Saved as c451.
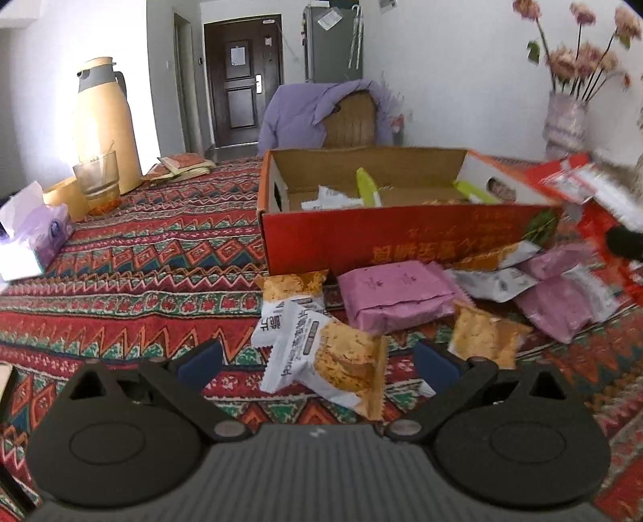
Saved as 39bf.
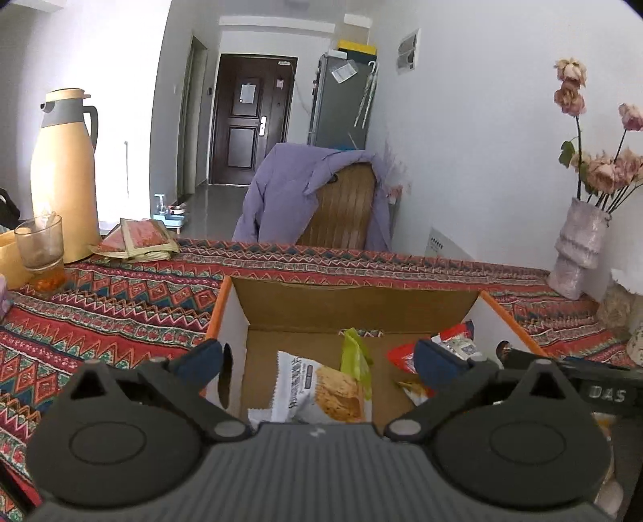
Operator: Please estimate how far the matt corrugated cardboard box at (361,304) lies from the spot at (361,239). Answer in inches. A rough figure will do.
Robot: 34
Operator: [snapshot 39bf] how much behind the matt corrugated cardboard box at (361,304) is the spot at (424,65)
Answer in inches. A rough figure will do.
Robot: 47
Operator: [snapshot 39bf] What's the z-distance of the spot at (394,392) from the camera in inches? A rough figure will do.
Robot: 11
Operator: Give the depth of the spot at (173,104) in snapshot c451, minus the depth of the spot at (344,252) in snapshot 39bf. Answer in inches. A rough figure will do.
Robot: 78
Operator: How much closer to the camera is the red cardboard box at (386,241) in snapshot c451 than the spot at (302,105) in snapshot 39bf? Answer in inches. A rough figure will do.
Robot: 152
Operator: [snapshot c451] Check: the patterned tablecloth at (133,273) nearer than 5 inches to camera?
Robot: no
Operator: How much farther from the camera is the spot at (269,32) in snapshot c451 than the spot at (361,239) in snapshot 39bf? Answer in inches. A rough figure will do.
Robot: 90
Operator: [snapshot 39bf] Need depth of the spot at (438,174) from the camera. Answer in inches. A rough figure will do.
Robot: 59
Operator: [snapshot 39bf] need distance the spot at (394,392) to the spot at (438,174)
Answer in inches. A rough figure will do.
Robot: 59
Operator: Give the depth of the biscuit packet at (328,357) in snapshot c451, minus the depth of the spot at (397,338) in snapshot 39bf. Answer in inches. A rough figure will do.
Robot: -8
